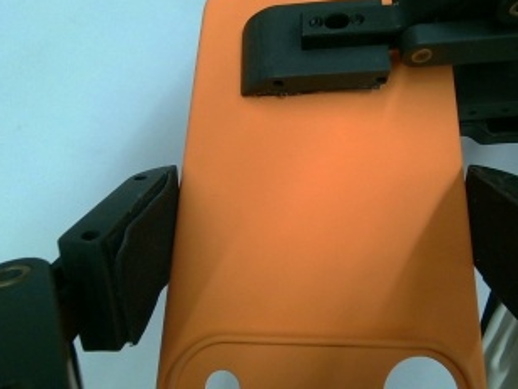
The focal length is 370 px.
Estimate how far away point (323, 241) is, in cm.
8.6
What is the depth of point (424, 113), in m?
0.093
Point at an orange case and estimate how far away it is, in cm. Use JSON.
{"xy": [323, 287], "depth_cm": 8.4}
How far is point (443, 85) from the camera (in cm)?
9.5
